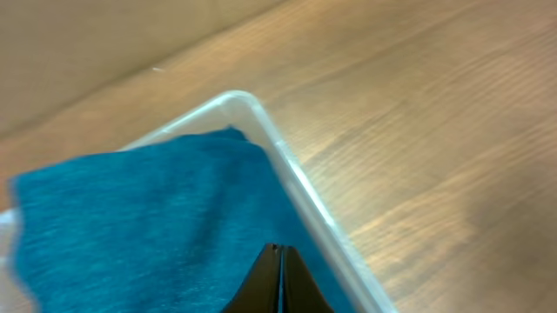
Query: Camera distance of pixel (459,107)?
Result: 40.0 cm, roughly.
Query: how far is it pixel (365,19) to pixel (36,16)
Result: It's about 44.7 cm.
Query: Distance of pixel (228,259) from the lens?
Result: Close to 30.7 cm.
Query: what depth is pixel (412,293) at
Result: About 32.8 cm from the camera.
